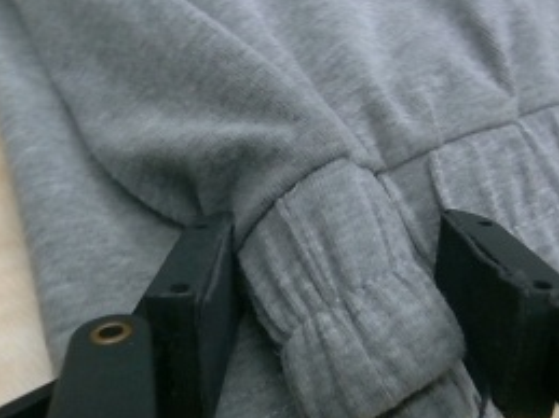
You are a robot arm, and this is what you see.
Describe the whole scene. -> A heather grey garment with visible seams and gathered, elastic-looking bands fills most of the view. Two black gripper fingers reach in from the bottom, with a gathered piece of the fabric between them. A pale, cream-coloured surface shows at the left edge.
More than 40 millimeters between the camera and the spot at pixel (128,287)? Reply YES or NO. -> YES
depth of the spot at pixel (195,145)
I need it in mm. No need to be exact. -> roughly 94 millimeters
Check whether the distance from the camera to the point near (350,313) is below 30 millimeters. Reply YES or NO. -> NO
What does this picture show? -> A black gripper's fingers are positioned on either side of a gathered part of a grey garment.
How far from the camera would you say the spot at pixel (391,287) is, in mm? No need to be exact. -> roughly 82 millimeters
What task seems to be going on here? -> Handling a piece of clothing
